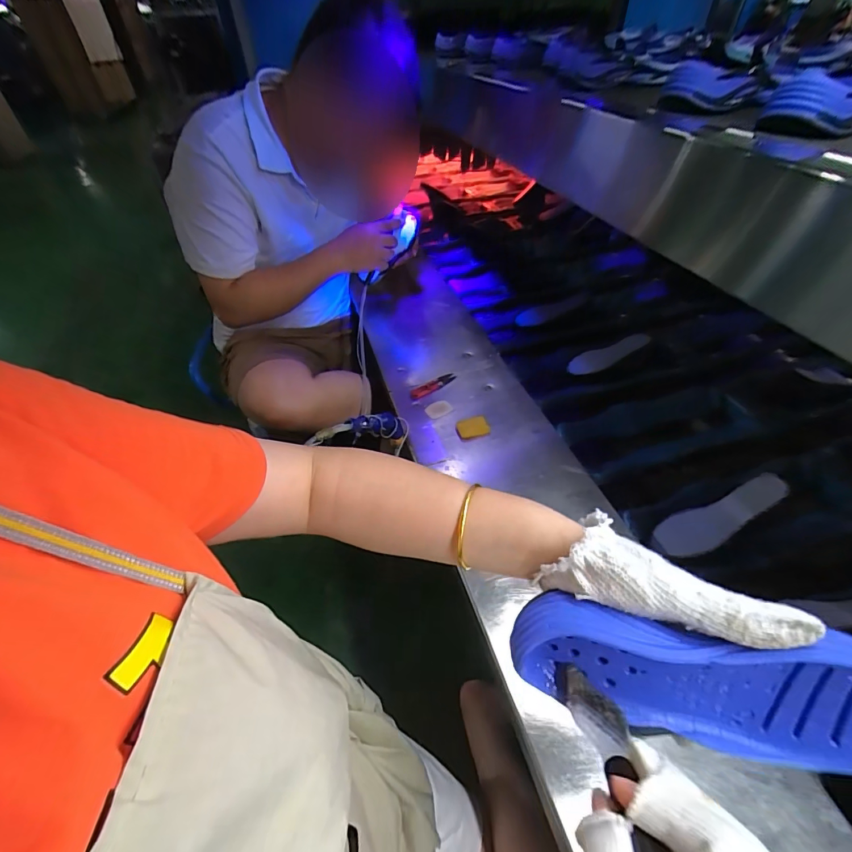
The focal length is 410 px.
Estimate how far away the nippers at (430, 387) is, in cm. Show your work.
Edge pixels: (410, 396), (455, 376)
Actual size ≈ 9.2 cm
Size in the image = √((455 − 410)² + (396 − 376)²) = 49 px
Depth = focal length × actual size / size in the image = 410 × 9.2 / 49 = 77.0 cm
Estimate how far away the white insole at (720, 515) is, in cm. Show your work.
Edge pixels: (654, 549), (789, 487)
Actual size ≈ 19.9 cm
Size in the image = √((789 − 654)² + (549 − 487)²) = 149 px
Depth = focal length × actual size / size in the image = 410 × 19.9 / 149 = 54.8 cm
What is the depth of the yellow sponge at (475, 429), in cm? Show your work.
Edge pixels: (456, 432), (488, 423)
Actual size ≈ 5.5 cm
Size in the image = √((488 − 456)² + (432 − 423)²) = 33 px
Depth = focal length × actual size / size in the image = 410 × 5.5 / 33 = 68.3 cm
